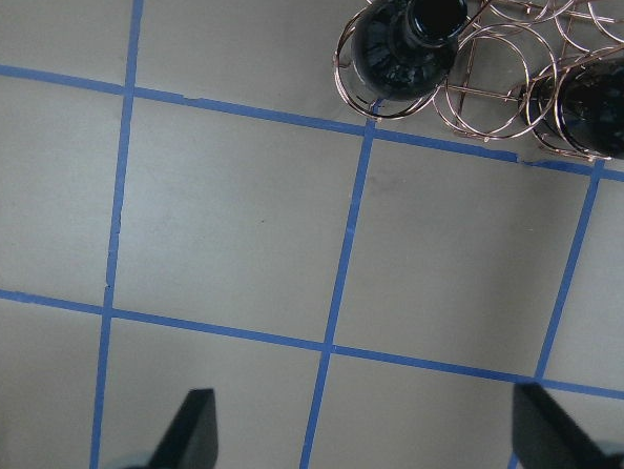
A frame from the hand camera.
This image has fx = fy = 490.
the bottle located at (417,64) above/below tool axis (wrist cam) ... Up: 5.5 in
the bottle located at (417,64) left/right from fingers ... Right: 1.8 in
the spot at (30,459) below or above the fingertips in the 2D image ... Below
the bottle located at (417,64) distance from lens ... 11.9 in
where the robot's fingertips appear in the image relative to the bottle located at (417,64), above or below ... Below
